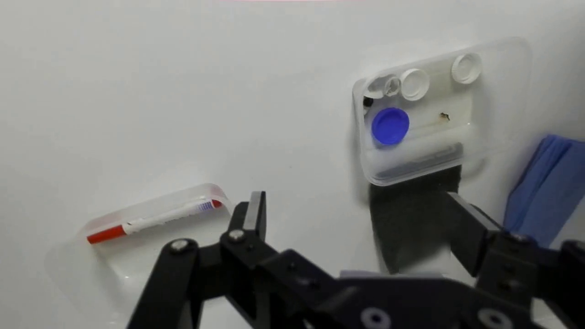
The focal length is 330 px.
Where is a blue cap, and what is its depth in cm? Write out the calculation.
Pixel: (390, 122)
Edges: (381, 143), (398, 108)
Size in pixels = √((398 − 381)² + (143 − 108)²) = 39 px
Actual size ≈ 3.9 cm
Distance from the camera = focal length × actual size ÷ size in pixels = 330 × 3.9 ÷ 39 = 33.0 cm
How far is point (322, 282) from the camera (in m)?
0.088
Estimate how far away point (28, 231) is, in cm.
31.7
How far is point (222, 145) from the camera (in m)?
0.326
